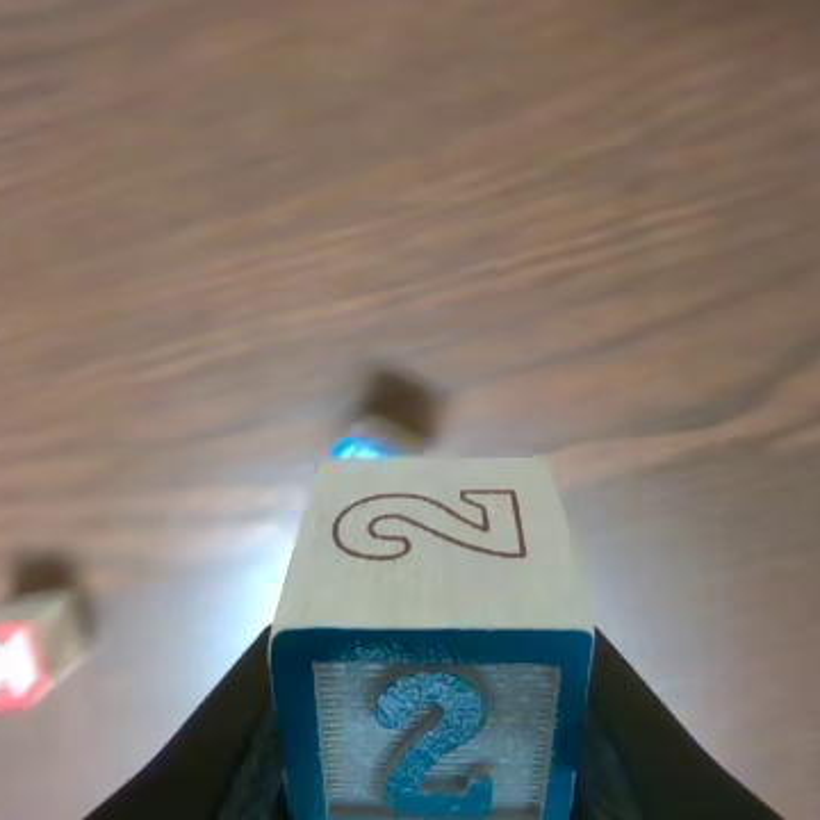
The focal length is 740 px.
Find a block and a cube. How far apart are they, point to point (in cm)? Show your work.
Block: at (431, 648), depth ≈ 6.7 cm
Cube: at (17, 652), depth ≈ 28.1 cm
Offset in the image plane ≈ 17.1 cm
Depth offset = 28.1 - 6.7 = 21.4 cm
Distance = √(offset in the image plane² + depth offset²) = √(17.1² + 21.4²) = 27.4 cm
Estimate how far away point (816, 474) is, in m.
0.26
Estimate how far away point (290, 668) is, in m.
0.07
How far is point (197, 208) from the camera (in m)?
0.27
